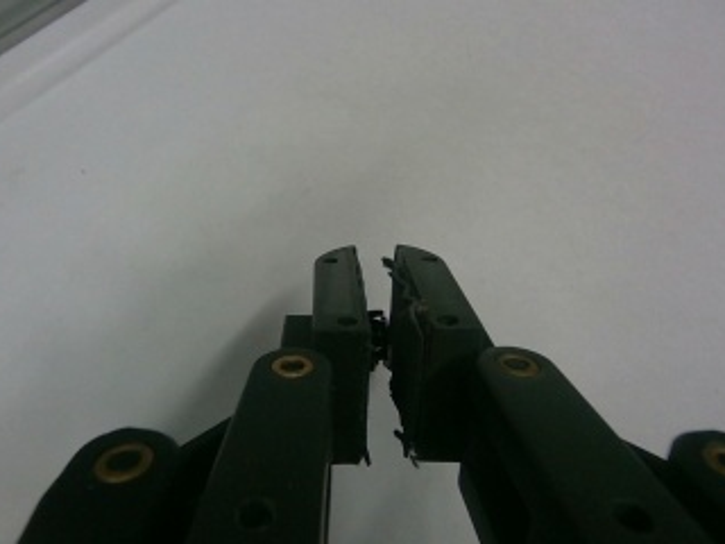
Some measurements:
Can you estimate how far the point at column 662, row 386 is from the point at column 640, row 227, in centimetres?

Straight line: 4.8 centimetres.

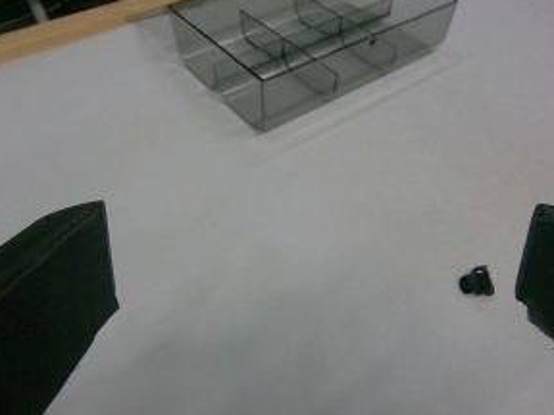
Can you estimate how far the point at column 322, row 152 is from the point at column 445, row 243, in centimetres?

Straight line: 9.4 centimetres.

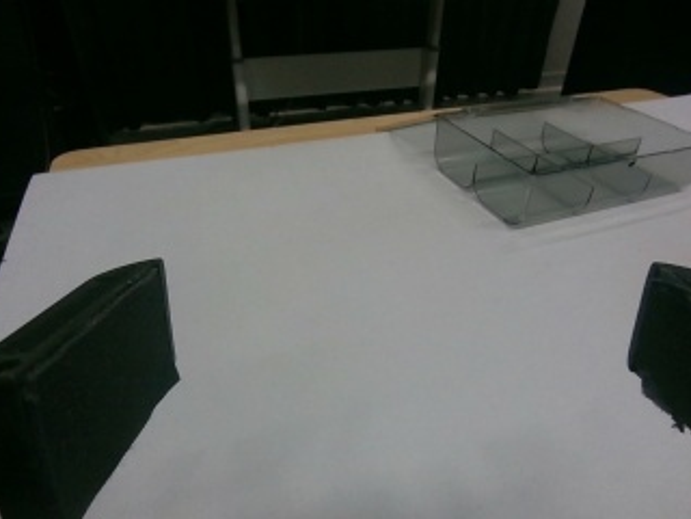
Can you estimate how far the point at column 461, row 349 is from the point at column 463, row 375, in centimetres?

Straight line: 1.7 centimetres.

